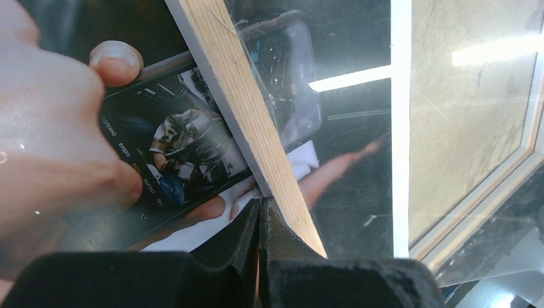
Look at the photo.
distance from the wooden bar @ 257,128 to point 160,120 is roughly 2 inches
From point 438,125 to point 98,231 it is 10 inches.
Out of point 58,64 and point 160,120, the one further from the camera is point 160,120.
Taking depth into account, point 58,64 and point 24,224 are 3 inches apart.
